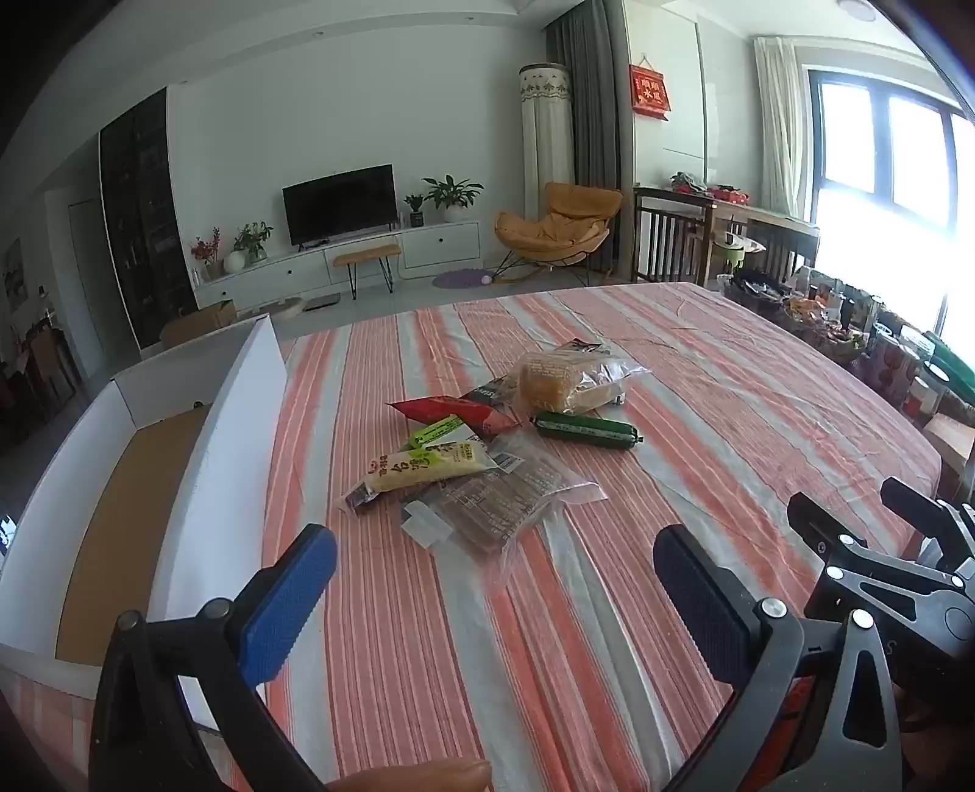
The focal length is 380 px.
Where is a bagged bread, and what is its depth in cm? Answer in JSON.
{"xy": [569, 377], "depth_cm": 32.0}
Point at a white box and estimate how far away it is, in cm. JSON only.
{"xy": [239, 438], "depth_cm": 27.1}
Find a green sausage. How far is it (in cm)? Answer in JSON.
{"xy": [587, 429], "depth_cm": 33.7}
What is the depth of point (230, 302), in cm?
223.0
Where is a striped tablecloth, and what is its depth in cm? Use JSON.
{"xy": [701, 413], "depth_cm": 37.3}
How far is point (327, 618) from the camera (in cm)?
21.3
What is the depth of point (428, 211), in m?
2.57
